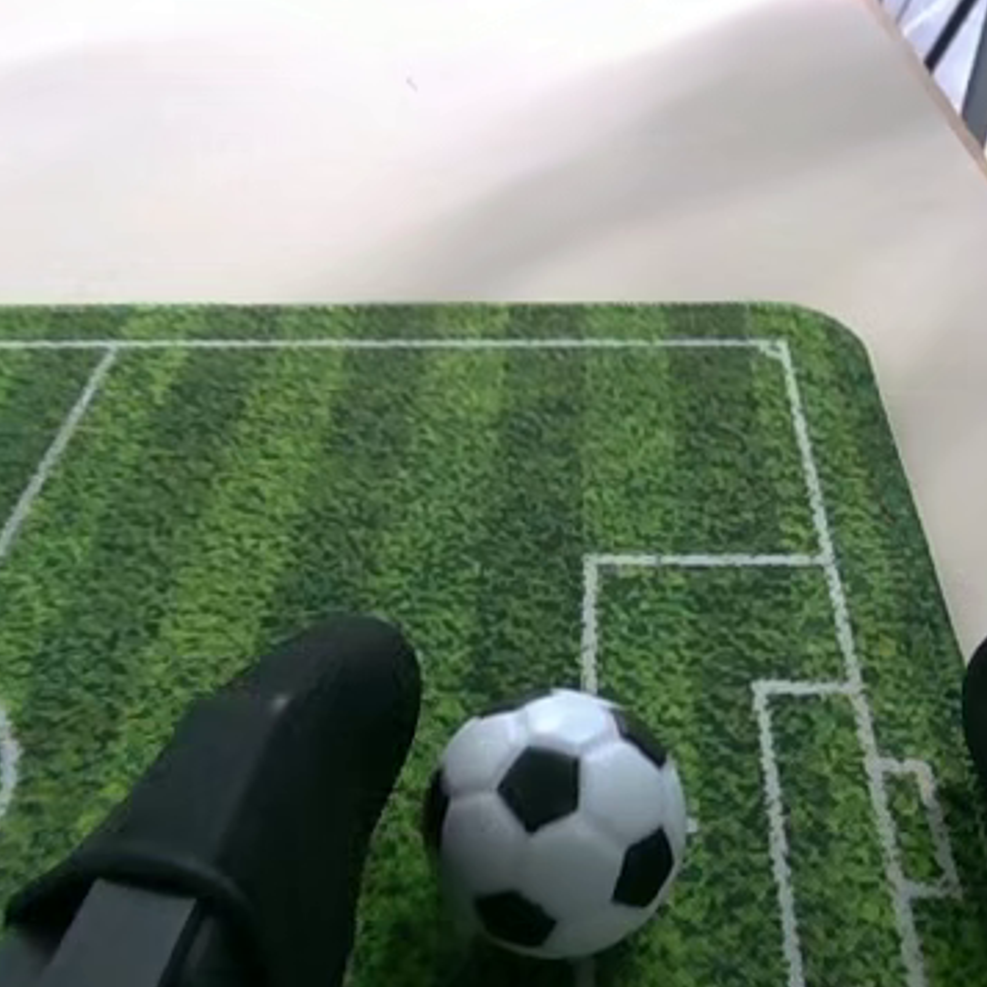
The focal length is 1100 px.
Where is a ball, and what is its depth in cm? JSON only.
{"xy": [554, 805], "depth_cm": 9.2}
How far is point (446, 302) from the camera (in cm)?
19.0
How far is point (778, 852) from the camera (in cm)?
11.3
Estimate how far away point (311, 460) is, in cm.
16.2
